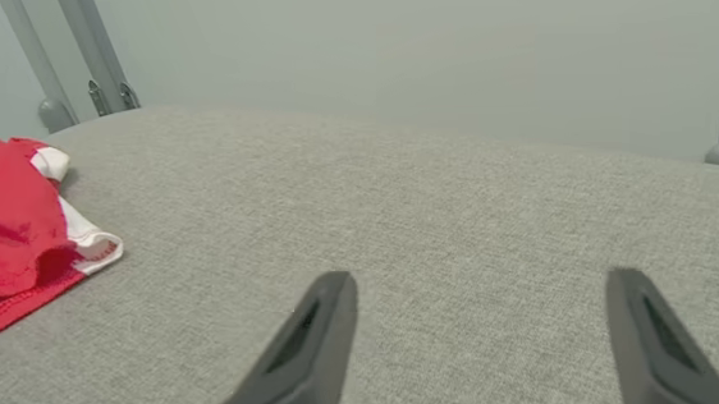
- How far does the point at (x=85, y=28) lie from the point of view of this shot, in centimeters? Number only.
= 113.7
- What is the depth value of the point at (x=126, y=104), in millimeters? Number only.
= 1189
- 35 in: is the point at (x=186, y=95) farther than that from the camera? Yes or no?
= yes
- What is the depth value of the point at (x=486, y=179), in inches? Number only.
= 13.0
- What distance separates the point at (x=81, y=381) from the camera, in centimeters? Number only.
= 24.8
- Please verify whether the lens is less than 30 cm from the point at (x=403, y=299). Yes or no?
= yes
